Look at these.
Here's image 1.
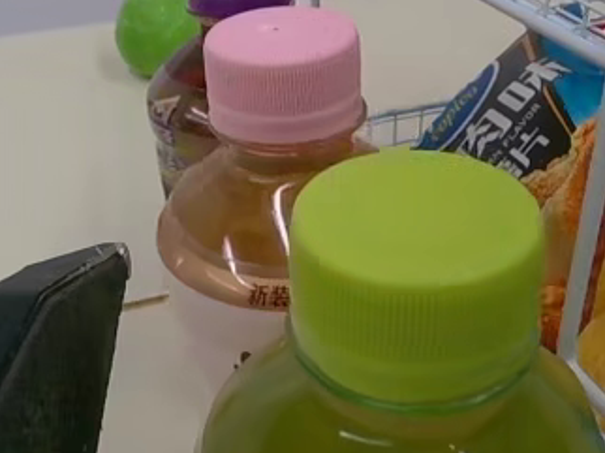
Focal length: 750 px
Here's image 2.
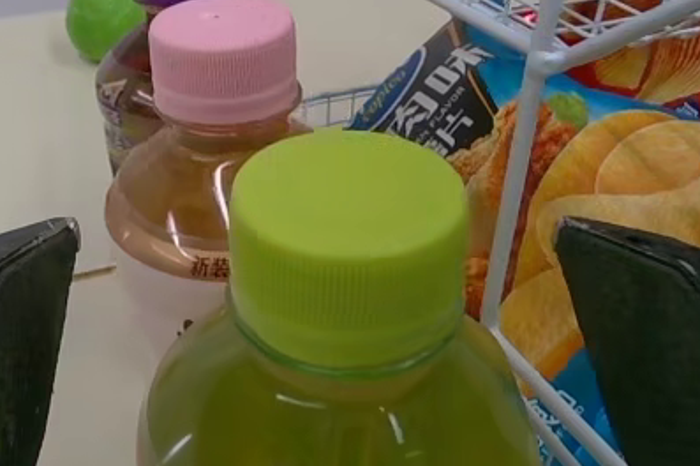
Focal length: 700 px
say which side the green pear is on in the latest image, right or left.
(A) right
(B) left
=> B
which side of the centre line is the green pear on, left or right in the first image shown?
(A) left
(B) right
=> A
